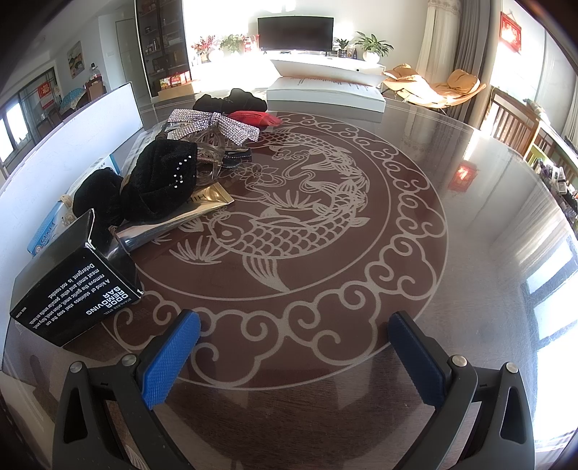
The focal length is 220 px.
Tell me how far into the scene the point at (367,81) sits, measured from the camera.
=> That's 32.7 centimeters.
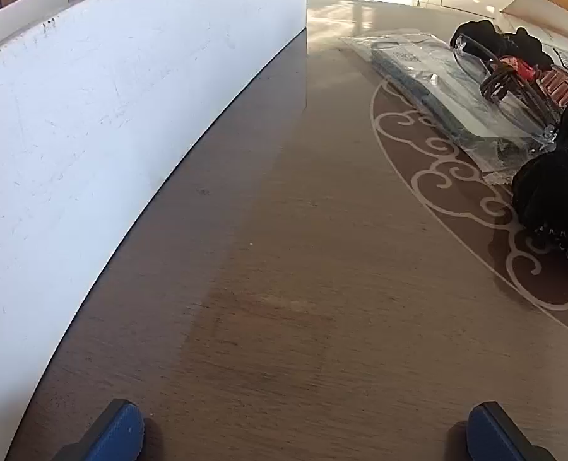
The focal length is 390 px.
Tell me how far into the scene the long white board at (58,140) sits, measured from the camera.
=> That's 11.2 centimeters.
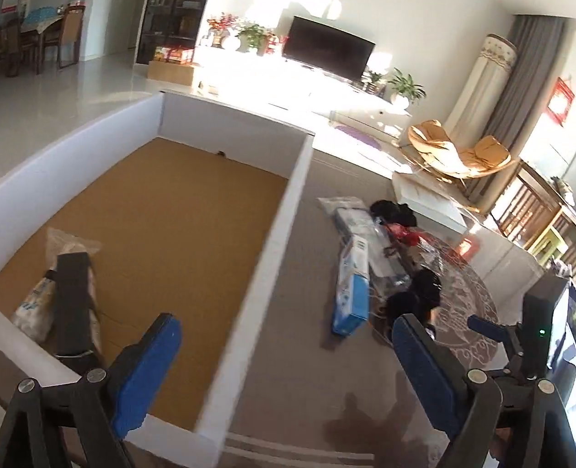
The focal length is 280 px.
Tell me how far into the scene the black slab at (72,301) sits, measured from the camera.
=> That's 18.7 centimeters.
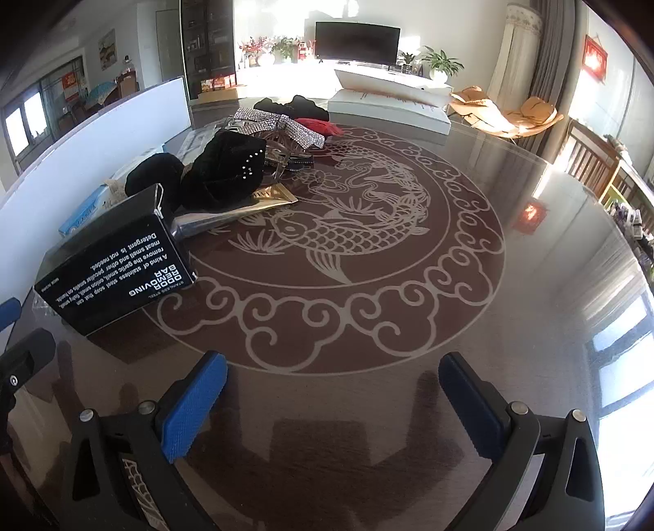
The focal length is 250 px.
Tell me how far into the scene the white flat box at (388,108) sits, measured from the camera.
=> That's 32.7 centimeters.
